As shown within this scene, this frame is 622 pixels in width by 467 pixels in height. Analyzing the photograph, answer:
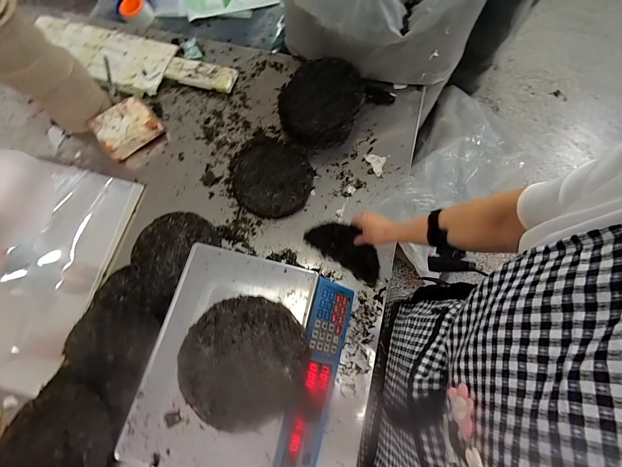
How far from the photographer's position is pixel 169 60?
36.63 inches

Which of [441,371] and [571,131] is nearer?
[441,371]

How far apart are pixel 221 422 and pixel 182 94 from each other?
2.891 ft

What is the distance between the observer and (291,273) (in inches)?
20.69

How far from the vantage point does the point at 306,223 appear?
0.761 metres

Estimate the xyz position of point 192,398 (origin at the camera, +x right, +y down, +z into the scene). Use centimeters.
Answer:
(-17.8, 24.7, 46.1)

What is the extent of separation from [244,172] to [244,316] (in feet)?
1.401

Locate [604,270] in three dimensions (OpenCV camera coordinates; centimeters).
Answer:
(18.5, 2.4, 19.4)

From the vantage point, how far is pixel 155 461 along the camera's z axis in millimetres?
447

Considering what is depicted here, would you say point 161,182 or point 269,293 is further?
point 161,182

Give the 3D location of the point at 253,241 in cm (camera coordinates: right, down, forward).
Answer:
(-14.1, 1.9, 75.1)

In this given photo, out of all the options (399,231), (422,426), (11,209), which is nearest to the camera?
(422,426)

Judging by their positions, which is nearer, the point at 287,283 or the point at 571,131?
the point at 287,283

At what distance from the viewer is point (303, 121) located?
751 millimetres

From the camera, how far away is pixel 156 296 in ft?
2.253

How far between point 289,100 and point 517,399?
2.479 feet

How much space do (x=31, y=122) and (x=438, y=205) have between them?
4.312 ft

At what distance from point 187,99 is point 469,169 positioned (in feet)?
3.297

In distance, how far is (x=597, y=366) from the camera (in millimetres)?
169

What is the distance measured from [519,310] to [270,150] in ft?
2.268

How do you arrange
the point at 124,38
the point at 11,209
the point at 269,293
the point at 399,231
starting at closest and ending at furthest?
the point at 269,293 < the point at 399,231 < the point at 11,209 < the point at 124,38

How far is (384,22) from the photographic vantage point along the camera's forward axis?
670mm

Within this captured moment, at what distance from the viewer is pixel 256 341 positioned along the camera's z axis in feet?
1.576
